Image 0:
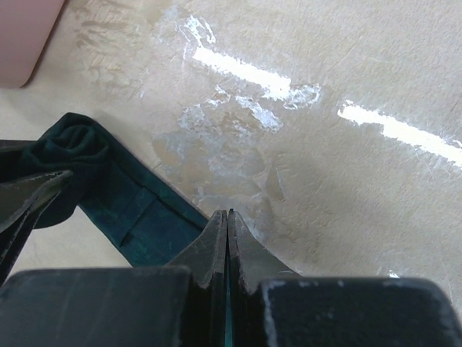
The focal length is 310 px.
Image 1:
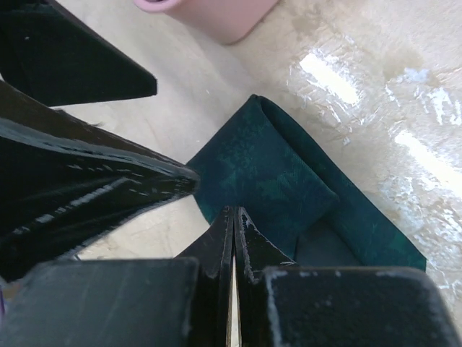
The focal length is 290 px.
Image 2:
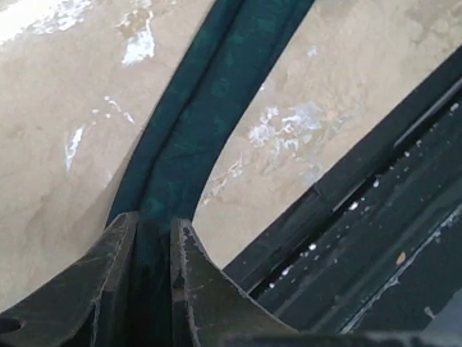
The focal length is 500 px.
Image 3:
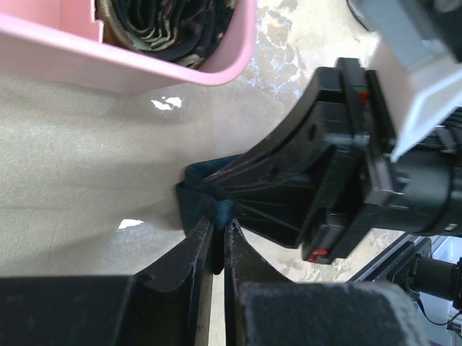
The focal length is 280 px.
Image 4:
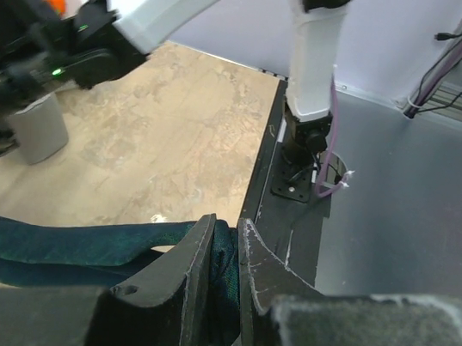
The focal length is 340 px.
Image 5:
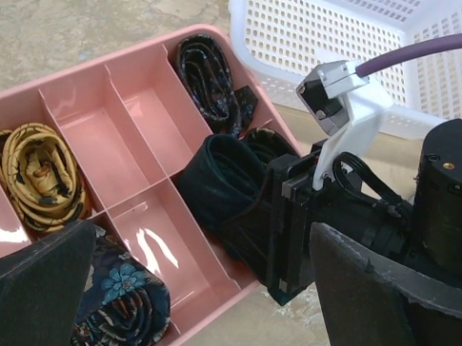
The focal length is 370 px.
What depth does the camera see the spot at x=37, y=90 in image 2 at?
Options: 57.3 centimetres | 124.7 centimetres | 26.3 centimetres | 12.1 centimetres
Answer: 26.3 centimetres
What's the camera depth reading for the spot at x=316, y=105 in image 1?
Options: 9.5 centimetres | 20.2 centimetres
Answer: 20.2 centimetres
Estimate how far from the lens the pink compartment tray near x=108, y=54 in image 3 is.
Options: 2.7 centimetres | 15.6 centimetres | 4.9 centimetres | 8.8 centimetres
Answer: 8.8 centimetres
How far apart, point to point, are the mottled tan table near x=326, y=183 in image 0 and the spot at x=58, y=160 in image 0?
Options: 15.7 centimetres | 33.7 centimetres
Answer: 15.7 centimetres
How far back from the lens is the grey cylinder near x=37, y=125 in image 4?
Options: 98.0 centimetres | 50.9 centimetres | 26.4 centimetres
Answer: 50.9 centimetres
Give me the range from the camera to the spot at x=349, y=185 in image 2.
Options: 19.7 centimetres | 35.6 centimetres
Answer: 35.6 centimetres
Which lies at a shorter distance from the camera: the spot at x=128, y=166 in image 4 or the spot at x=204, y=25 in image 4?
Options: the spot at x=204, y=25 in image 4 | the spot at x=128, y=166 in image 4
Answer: the spot at x=128, y=166 in image 4
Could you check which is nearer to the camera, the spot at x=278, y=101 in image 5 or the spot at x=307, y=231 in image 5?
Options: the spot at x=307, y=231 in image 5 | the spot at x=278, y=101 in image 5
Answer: the spot at x=307, y=231 in image 5
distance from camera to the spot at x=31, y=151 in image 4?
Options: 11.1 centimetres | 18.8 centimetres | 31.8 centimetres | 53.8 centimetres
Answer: 53.8 centimetres
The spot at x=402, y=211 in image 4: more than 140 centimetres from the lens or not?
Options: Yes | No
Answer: No
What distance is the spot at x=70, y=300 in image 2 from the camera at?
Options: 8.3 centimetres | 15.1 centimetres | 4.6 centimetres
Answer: 8.3 centimetres
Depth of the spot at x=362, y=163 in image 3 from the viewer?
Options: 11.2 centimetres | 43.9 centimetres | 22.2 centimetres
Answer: 11.2 centimetres
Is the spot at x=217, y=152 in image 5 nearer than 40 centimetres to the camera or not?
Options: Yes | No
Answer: Yes
